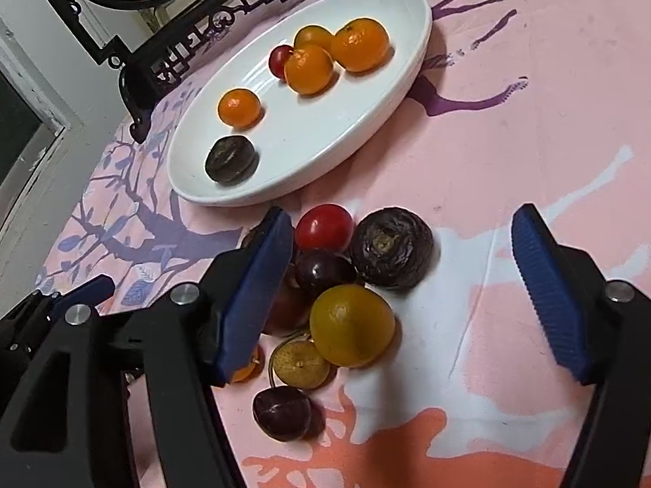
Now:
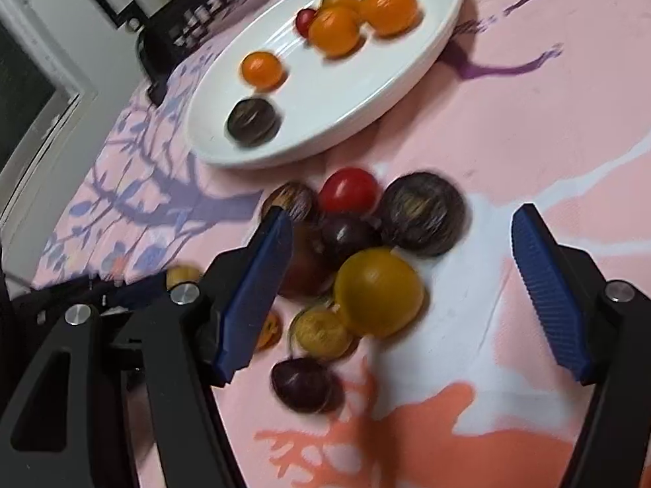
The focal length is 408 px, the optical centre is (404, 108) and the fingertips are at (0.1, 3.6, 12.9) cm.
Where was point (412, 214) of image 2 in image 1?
[382, 249]
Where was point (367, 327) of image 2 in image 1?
[344, 357]
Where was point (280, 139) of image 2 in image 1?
[257, 178]
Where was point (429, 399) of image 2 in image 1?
[404, 425]
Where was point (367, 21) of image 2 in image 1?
[338, 60]
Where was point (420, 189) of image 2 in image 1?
[389, 225]
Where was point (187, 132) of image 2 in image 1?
[169, 170]
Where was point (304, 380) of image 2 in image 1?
[286, 408]
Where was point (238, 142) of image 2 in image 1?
[218, 181]
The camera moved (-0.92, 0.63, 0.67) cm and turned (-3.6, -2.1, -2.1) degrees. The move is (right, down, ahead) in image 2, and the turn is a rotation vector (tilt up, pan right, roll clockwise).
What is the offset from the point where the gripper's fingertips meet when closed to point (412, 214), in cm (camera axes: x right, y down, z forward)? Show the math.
Match in image 1: (382, 249)
Lens distortion: too large to triangulate
Depth ≈ 17.6 cm
Right of the camera = (x - centre x) · depth / focal length = (412 - 404) · 17.6 / 408 = 0.3 cm
Down from the camera = (y - centre y) · depth / focal length = (214 - 108) · 17.6 / 408 = 4.6 cm
From the fingertips = (right, down, depth) - fingertips = (0.3, 4.6, 17.6) - (0.1, 3.6, 12.9) = (0.2, 1.0, 4.7) cm
If I closed now, would that point be between the fingertips? no
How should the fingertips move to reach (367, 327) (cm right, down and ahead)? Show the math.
Match in image 1: (344, 357)
Lens distortion: too large to triangulate
Depth ≈ 14.4 cm
Right of the camera ≈ -1.5 cm
Down from the camera ≈ 8.6 cm
From the fingertips = (right, down, depth) - fingertips = (-1.5, 8.6, 14.4) - (0.1, 3.6, 12.9) = (-1.6, 5.0, 1.5) cm
If I closed now, would that point be between the fingertips? no
